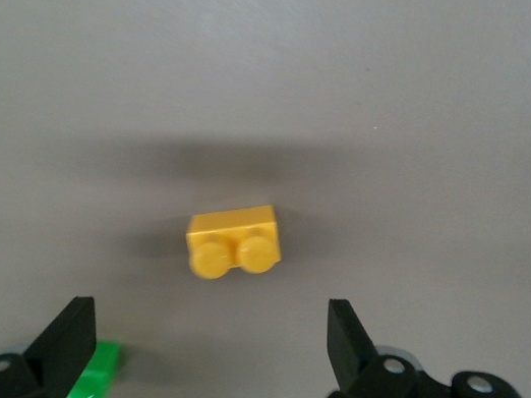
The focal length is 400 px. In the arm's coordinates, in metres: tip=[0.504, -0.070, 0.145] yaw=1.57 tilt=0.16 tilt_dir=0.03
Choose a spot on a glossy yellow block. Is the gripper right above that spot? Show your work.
Glossy yellow block: at (229, 239)
Where the gripper would land: (223, 192)
Gap right in the image ≈ 0.005 m
Gap up in the image ≈ -0.020 m
Image right, in the arm's axes = (cos(yaw), sin(yaw)) = (cos(1.57), sin(1.57)) = (0.001, 1.000)
Image up, in the arm's axes = (-sin(yaw), cos(yaw)) = (-1.000, 0.001)
Move = gap right * image right + gap up * image up = 0.005 * (0.001, 1.000) + (-0.020) * (-1.000, 0.001) = (0.020, 0.005) m
Target = tip + move = (0.504, -0.070) + (0.020, 0.005) = (0.524, -0.065) m
Distance to move = sqrt(0.020^2 + 0.005^2) = 0.021 m
Lined up (within 0.02 m)? 0.021 >= 0.02, so no
